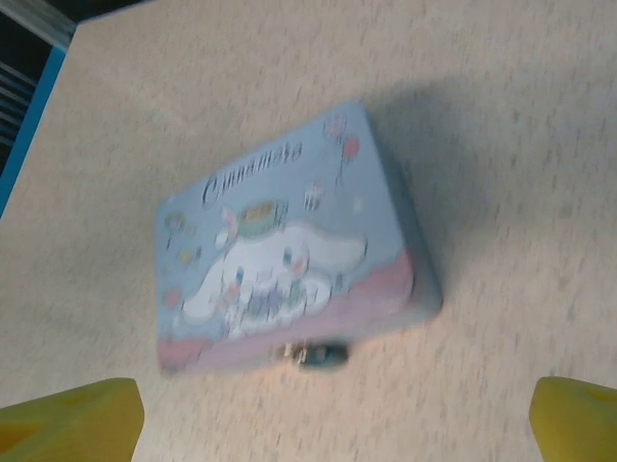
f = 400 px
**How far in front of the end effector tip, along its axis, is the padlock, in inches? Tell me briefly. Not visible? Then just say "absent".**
5.0in more.

